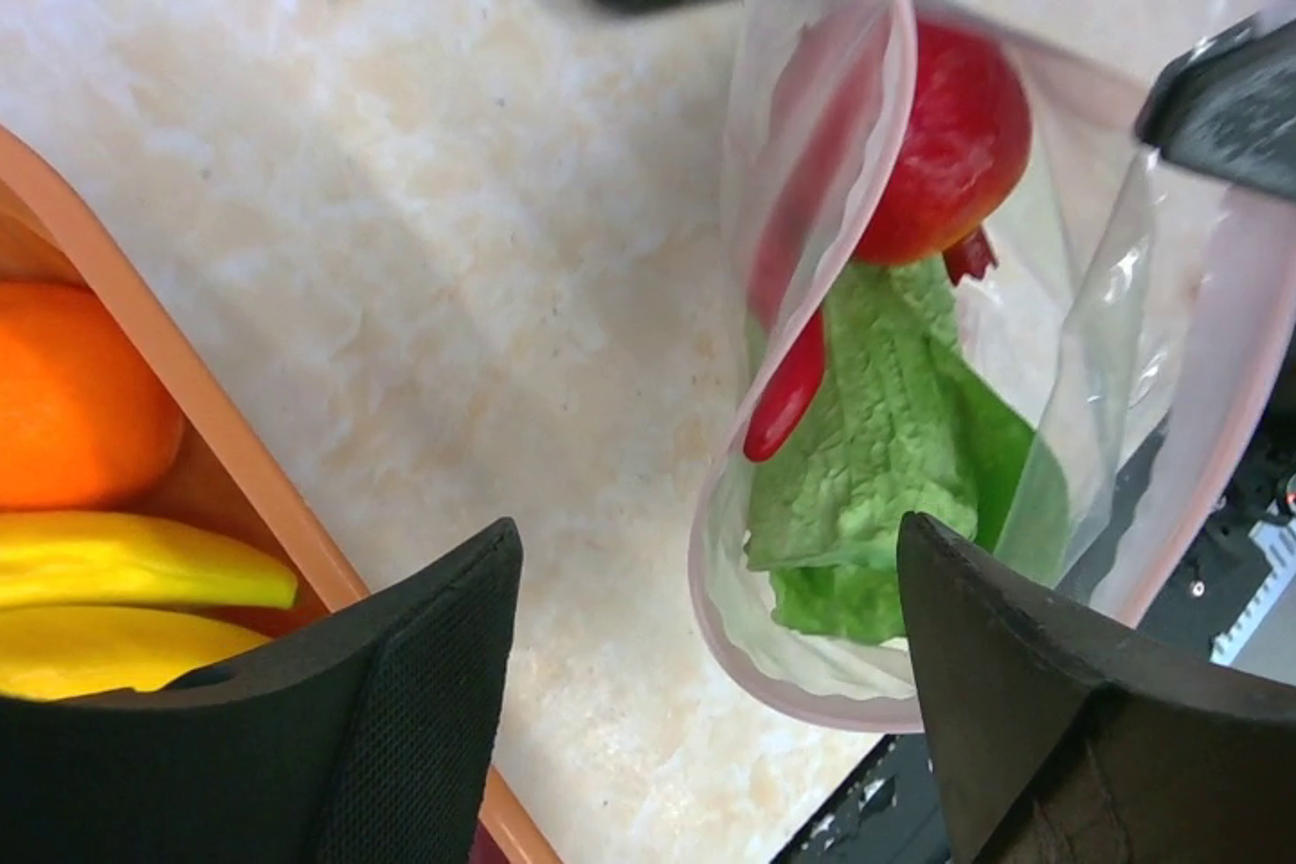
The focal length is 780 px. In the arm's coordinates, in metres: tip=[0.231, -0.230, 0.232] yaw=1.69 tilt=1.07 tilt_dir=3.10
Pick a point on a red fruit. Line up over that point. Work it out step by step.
Red fruit: at (963, 153)
Where the gripper would land: (577, 554)
Gap right in the picture ~ 0.075 m
Gap up in the picture ~ 0.103 m
Picture right, in the arm's axes = (cos(yaw), sin(yaw)) = (cos(1.69), sin(1.69)) = (-0.119, 0.993)
Picture up, in the arm's axes = (-sin(yaw), cos(yaw)) = (-0.993, -0.119)
Move = gap right * picture right + gap up * picture up = 0.075 * (-0.119, 0.993) + 0.103 * (-0.993, -0.119) = (-0.111, 0.062) m
New position = tip + move = (0.231, -0.230) + (-0.111, 0.062) = (0.120, -0.168) m
Length of the move = sqrt((-0.111)**2 + 0.062**2) = 0.127 m
Lined up to begin with (within 0.02 m)? 0.127 >= 0.02, so no
